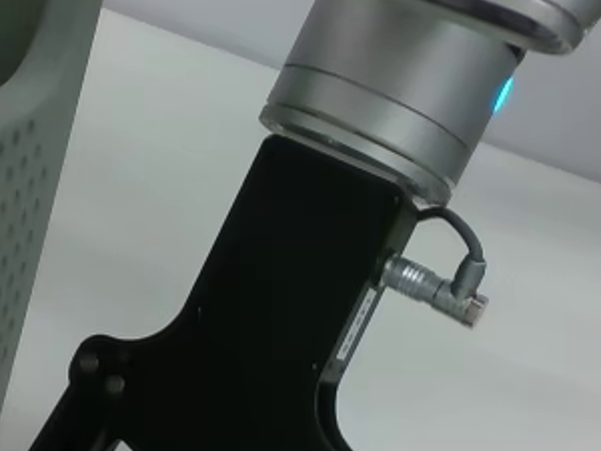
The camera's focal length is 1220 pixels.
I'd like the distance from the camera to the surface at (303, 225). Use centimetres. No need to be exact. about 29 centimetres
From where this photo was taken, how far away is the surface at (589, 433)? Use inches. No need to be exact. about 21 inches
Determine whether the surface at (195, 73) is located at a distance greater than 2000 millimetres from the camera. no
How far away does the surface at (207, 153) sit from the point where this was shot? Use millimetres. about 697 millimetres
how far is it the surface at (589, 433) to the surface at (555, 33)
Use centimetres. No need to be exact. about 31 centimetres
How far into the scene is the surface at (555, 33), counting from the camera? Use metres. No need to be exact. about 0.26 metres
